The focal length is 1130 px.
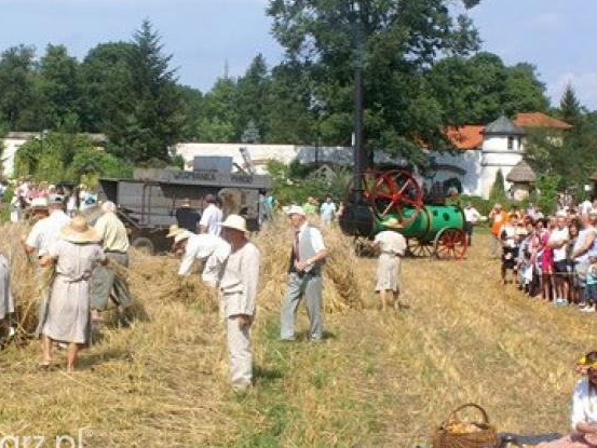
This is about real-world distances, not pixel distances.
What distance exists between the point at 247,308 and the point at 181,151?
51387 millimetres

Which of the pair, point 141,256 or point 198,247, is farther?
point 141,256

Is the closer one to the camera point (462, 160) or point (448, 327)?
point (448, 327)

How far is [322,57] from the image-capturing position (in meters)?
49.3

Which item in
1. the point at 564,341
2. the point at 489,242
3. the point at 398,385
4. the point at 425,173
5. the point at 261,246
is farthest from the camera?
the point at 425,173

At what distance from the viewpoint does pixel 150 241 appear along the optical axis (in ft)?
74.7

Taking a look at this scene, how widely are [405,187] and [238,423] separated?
62.8ft

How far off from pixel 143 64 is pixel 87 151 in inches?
311

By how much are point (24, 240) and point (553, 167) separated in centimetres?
5866

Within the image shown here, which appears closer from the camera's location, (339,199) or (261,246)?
(261,246)

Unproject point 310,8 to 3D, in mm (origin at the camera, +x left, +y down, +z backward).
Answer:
(-520, -9511, -50041)

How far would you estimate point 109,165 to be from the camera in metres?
48.4

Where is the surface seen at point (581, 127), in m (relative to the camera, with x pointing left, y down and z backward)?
(-17.59, -5.98, -71.25)

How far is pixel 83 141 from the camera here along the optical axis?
52.1m

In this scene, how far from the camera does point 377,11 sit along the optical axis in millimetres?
49703

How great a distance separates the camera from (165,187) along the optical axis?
2414 cm

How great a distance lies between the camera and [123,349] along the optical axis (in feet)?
38.4

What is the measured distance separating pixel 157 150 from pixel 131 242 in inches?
1296

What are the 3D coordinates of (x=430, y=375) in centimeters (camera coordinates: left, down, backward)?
(-128, 147, -1107)

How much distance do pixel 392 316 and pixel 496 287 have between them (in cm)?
632

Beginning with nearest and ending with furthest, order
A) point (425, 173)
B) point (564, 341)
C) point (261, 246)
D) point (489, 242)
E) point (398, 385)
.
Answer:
point (398, 385)
point (564, 341)
point (261, 246)
point (489, 242)
point (425, 173)

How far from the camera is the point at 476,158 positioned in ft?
225

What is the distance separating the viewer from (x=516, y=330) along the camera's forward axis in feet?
49.0
